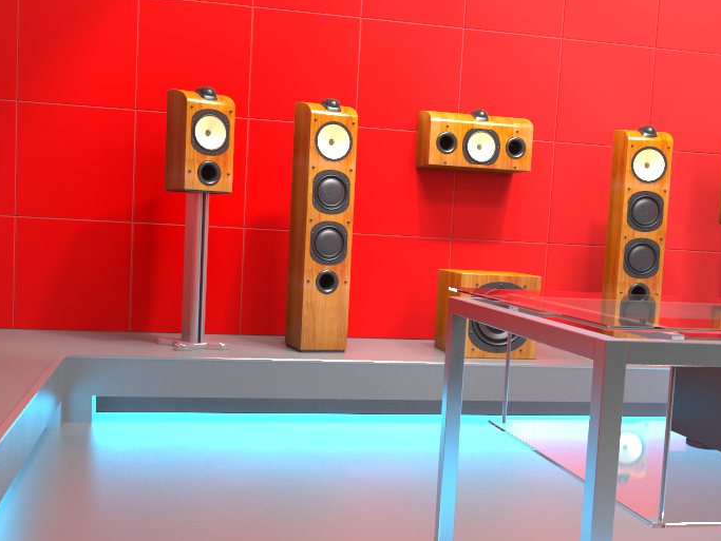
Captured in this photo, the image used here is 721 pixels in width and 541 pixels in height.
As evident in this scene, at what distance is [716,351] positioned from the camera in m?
0.96

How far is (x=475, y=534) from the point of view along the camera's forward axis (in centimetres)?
240

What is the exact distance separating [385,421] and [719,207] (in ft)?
7.38

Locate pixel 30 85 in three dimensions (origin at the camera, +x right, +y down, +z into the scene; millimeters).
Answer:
(-1435, -800, 4143)

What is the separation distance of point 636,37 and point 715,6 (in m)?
0.46

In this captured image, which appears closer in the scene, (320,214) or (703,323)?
(703,323)

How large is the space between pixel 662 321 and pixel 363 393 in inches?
107

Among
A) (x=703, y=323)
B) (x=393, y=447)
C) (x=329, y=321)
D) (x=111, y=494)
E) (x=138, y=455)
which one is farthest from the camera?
(x=329, y=321)

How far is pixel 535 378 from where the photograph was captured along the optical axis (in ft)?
12.6

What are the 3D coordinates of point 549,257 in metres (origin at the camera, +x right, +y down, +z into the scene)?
(0.94, -0.06, 4.66)

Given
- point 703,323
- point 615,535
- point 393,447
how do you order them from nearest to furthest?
1. point 703,323
2. point 615,535
3. point 393,447

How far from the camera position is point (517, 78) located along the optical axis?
4.58 m

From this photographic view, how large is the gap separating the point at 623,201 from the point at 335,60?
1468 mm

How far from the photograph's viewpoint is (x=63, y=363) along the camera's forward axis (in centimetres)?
344

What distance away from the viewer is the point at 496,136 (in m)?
4.33

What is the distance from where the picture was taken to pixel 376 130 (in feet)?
14.6

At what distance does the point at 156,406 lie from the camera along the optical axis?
3737 millimetres

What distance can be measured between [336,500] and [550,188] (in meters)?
2.48

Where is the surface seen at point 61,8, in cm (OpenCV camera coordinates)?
(-130, -113, 415)

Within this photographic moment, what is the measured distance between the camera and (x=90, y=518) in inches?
93.8

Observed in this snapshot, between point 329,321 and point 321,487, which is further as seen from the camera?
point 329,321

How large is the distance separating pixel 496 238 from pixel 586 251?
0.48 metres

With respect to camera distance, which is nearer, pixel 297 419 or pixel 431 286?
pixel 297 419
